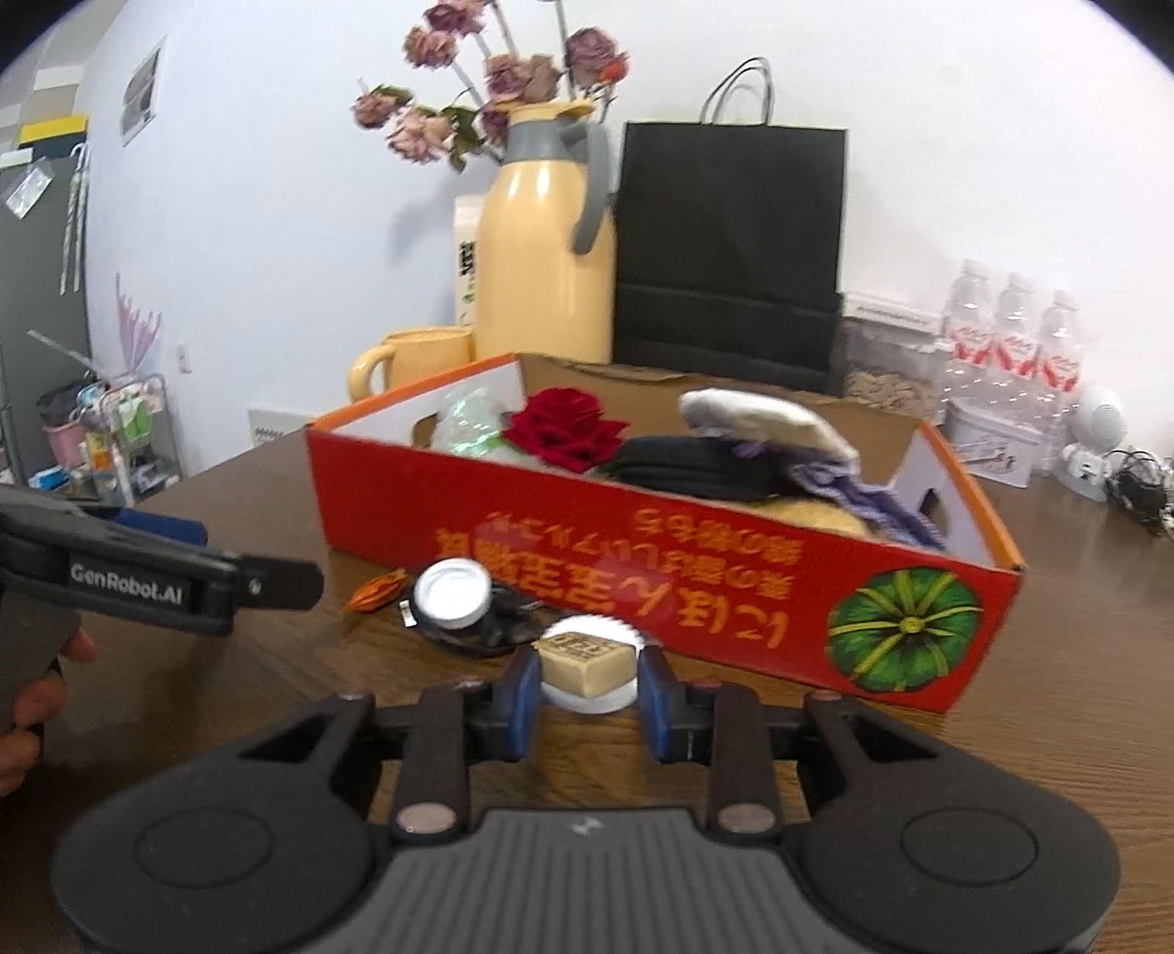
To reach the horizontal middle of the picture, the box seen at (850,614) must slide left.
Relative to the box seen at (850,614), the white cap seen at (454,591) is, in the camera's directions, 15 cm to the left, 1 cm up and 4 cm forward.
